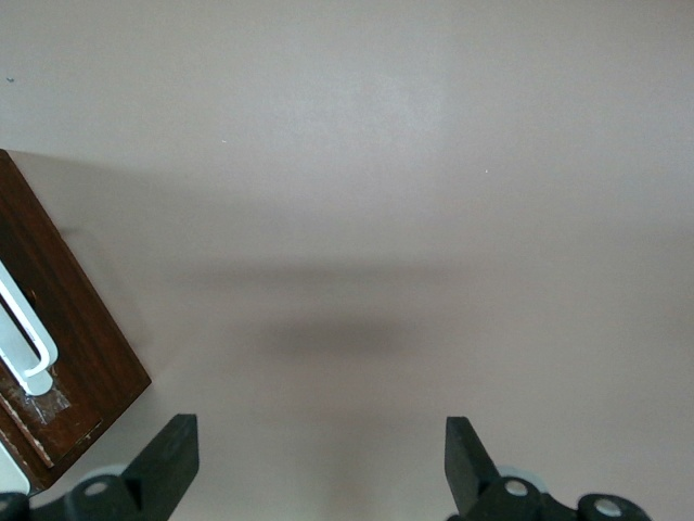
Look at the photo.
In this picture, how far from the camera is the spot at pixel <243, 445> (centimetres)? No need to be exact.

63

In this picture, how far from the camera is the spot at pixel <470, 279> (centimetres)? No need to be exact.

57

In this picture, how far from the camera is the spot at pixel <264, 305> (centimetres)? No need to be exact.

58

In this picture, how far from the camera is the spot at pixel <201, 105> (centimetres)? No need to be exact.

51

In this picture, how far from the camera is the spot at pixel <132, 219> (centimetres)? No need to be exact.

55

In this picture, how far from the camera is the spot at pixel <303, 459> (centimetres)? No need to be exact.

64

